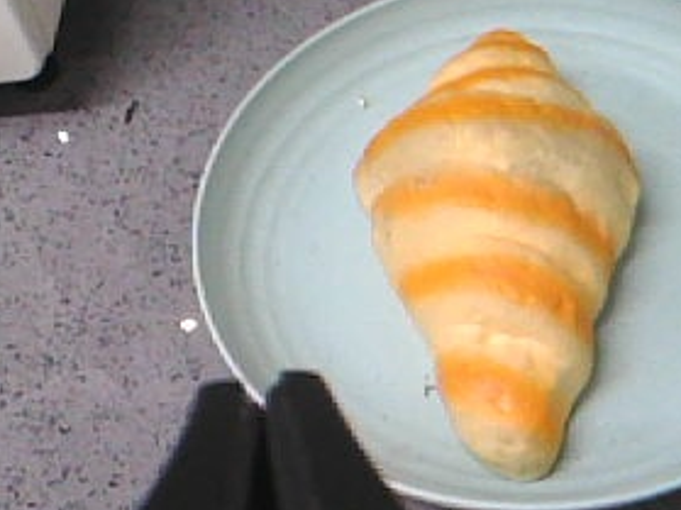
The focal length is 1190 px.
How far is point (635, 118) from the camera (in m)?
0.398
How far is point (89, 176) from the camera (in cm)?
43.8
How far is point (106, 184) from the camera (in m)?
0.434
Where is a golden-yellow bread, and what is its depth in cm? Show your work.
Pixel: (496, 191)
Opposite edges: (407, 301), (635, 201)
Size in pixels = sqrt((635 - 407)^2 + (301 - 201)^2) = 249 px
Real size: about 7.4 cm
Distance from the camera = focal length * real size / size in pixels = 1190 * 7.4 / 249 = 35.4 cm
